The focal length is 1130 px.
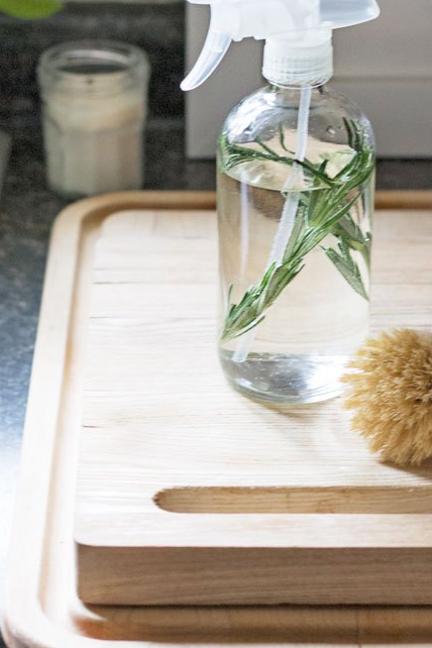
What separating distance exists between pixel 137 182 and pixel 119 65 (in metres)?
0.11

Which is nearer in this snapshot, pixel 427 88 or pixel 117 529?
pixel 117 529

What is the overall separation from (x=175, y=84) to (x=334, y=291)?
476 millimetres

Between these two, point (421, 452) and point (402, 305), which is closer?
point (421, 452)

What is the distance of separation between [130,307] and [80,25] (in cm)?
40

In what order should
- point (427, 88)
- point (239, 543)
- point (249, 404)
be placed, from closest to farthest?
point (239, 543), point (249, 404), point (427, 88)

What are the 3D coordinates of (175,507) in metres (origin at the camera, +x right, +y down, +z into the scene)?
(-0.02, 0.10, 0.60)

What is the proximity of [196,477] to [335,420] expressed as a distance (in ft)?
0.32

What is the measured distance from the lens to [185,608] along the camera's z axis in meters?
0.57

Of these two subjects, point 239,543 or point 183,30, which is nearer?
point 239,543

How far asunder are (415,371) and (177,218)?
0.32m

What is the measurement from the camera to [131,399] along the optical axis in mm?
663

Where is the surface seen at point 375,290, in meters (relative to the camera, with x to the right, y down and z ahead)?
(0.11, -0.02, 0.78)

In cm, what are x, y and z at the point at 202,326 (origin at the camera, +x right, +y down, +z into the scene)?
(-1, 0, 74)

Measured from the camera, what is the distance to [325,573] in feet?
1.85

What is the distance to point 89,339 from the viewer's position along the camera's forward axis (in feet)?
2.36

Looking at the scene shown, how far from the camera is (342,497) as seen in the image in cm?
60

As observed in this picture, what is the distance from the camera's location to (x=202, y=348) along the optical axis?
2.34ft

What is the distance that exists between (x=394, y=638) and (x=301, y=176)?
245 mm

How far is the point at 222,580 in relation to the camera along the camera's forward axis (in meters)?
0.56

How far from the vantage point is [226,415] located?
2.14 feet

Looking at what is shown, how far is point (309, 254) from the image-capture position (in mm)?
638

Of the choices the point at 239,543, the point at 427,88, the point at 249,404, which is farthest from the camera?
the point at 427,88
